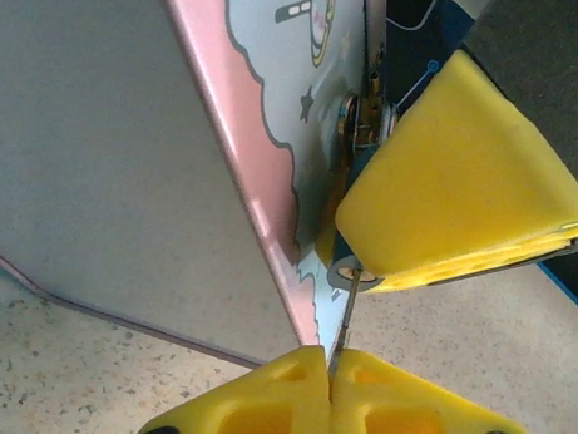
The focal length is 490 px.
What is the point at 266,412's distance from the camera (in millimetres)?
74

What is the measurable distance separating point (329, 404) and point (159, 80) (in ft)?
0.17

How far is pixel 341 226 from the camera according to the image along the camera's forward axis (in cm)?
9.4

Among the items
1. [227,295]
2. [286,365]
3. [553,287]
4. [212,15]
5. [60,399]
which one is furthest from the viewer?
[553,287]

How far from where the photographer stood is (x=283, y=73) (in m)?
0.08

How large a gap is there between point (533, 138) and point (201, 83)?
5.5 cm

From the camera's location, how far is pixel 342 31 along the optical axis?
3.84 inches

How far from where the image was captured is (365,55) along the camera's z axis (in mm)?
113

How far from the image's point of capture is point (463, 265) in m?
0.10

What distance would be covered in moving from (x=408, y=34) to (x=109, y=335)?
0.69m

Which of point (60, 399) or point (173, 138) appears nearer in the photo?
point (173, 138)

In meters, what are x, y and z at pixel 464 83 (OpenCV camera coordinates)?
(0.030, -0.023, 0.081)

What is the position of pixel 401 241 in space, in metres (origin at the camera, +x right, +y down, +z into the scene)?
(0.021, 0.004, 0.088)

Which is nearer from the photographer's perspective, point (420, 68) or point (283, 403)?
point (283, 403)

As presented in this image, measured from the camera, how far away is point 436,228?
84 mm

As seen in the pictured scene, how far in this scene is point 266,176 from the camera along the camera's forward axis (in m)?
0.09

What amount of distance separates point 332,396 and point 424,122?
0.157ft
